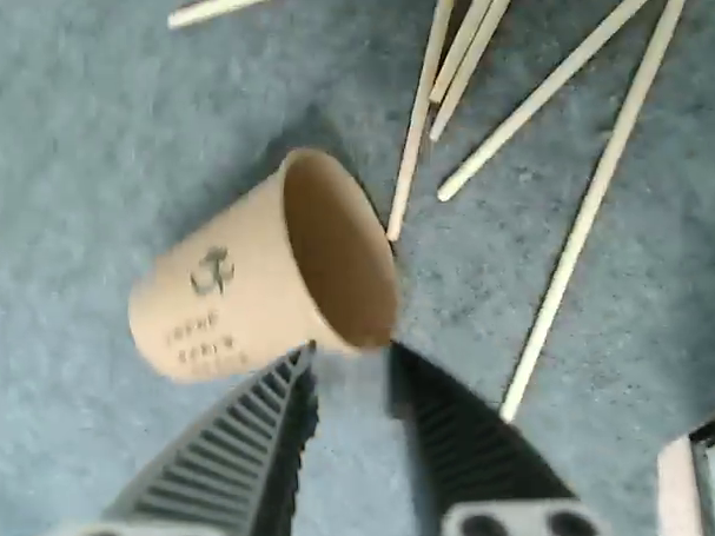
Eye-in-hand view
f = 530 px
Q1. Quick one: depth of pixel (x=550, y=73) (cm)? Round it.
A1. 20 cm from the camera.

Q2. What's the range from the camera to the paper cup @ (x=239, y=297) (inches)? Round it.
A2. It's 7 in away.

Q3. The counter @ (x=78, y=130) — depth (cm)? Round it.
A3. I'd say 25 cm.

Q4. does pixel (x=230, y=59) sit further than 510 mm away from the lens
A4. no

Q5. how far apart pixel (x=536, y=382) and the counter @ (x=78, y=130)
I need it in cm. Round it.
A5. I'd say 24 cm.

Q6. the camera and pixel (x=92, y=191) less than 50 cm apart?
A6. yes

